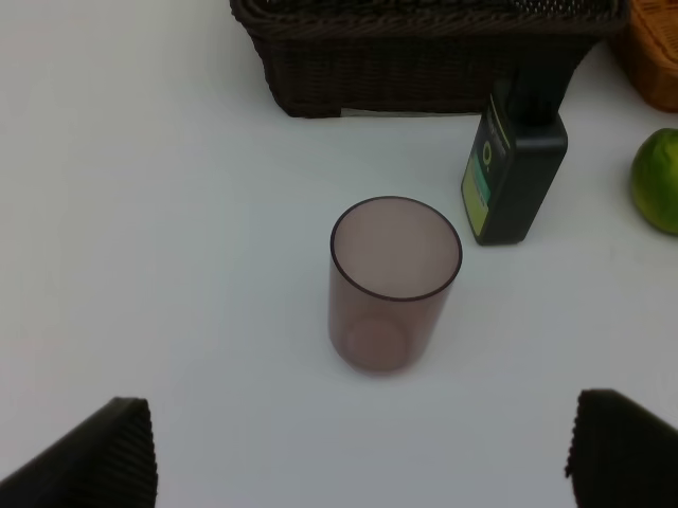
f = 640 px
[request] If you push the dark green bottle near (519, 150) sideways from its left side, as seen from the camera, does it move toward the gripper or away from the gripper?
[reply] away from the gripper
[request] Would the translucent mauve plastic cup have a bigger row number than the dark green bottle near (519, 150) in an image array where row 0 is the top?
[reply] yes
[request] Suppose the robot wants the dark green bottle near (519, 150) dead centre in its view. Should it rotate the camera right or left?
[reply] right
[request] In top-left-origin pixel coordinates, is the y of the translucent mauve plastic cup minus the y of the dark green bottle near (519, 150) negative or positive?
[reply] positive
